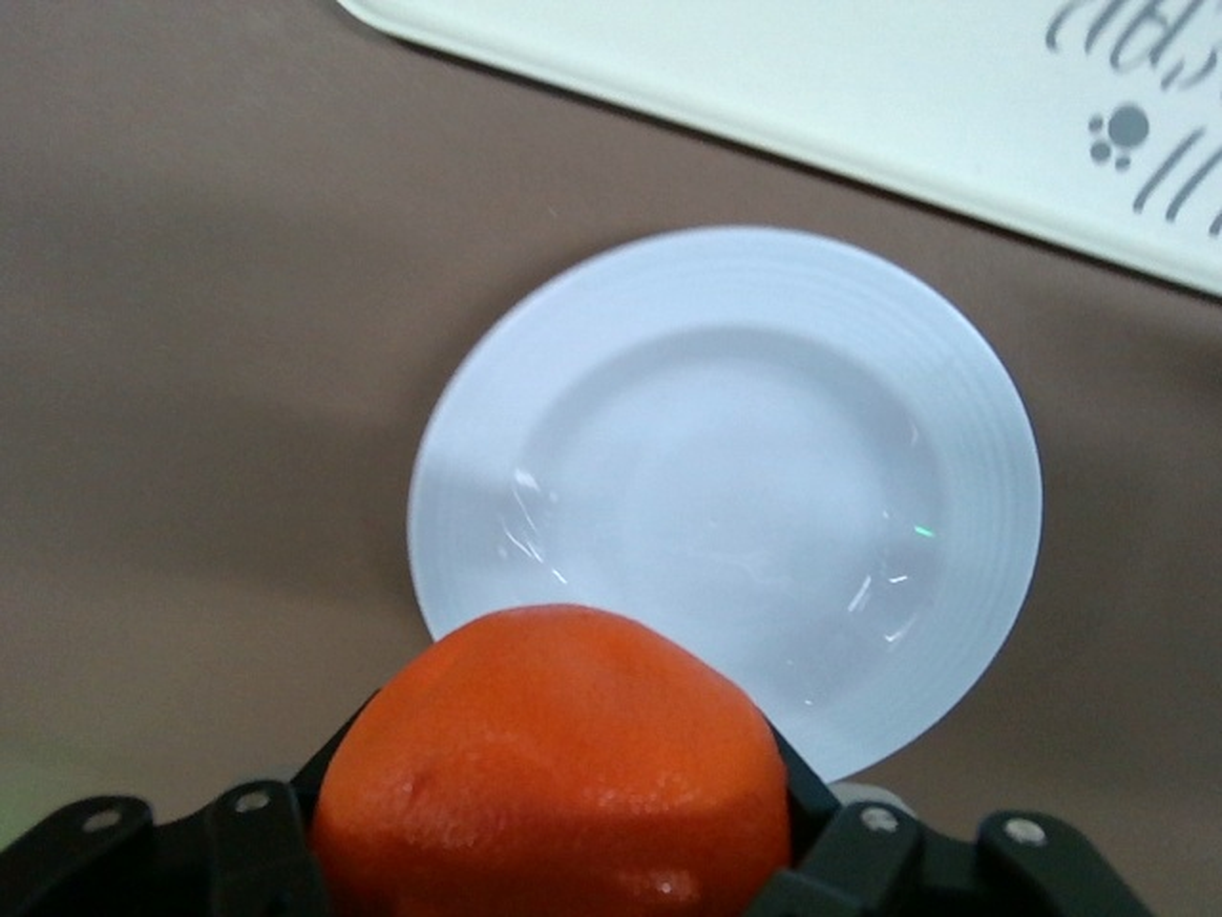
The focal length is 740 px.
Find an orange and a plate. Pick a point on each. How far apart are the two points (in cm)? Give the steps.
Orange: pixel (554, 765), depth ~ 10.3 cm
Plate: pixel (736, 438), depth ~ 27.1 cm
Difference across the image ~ 7.4 cm
Depth difference = 27.1 - 10.3 = 16.8 cm
Total distance = sqrt(difference across the image**2 + depth difference**2) = sqrt(7.4**2 + 16.8**2) = 18.4 cm
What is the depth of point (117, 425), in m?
0.28
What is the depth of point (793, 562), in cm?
28.6
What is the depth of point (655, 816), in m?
0.10
